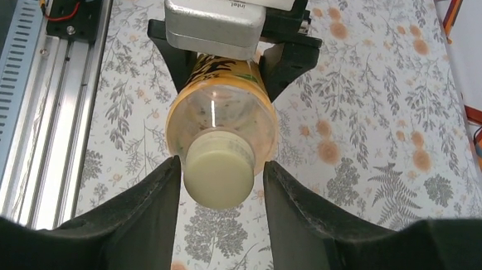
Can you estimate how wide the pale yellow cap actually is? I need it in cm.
~2.8 centimetres
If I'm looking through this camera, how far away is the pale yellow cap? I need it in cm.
~13.1 centimetres
